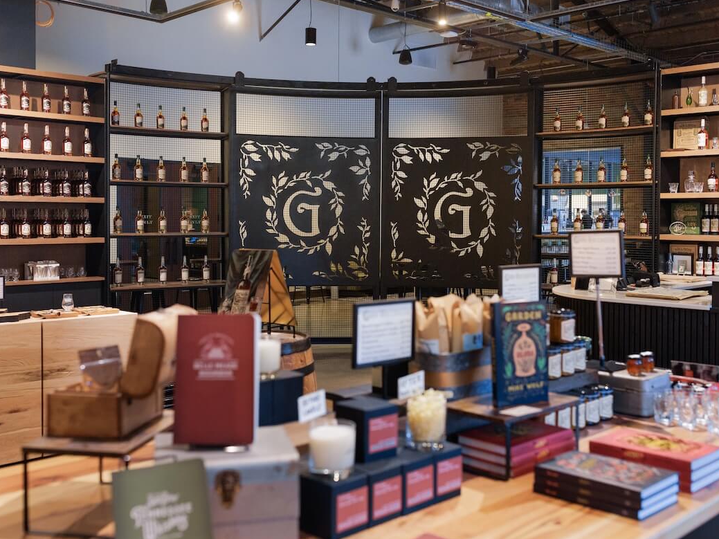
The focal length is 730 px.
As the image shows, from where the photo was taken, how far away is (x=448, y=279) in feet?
26.3

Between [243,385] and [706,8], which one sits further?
[706,8]

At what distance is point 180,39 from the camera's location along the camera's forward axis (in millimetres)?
9802

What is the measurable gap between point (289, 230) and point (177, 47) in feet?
11.4

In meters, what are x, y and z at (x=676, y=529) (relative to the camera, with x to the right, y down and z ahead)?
(0.75, 0.62, 1.73)

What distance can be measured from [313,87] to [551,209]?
302 cm

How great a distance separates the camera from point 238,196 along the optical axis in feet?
25.9

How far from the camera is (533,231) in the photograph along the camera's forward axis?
7869 mm

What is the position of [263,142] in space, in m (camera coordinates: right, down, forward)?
(-1.05, -1.38, 7.97)

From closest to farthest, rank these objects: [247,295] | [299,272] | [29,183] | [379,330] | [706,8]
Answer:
1. [379,330]
2. [247,295]
3. [29,183]
4. [299,272]
5. [706,8]

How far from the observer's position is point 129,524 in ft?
4.60

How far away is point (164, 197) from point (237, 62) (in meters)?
3.09

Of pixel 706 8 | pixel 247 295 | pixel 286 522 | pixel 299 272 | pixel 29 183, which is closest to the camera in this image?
pixel 286 522

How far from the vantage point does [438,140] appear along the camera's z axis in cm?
808

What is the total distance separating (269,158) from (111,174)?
1.65m

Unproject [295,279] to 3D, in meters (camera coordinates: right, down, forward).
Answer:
(-0.70, 0.11, 8.07)

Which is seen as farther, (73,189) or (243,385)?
(73,189)

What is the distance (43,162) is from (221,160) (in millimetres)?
1950

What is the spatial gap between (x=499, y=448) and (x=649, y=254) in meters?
6.25

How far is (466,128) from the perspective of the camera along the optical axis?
40.8 ft

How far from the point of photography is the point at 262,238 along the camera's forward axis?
7969 mm

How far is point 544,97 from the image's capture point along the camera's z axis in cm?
847
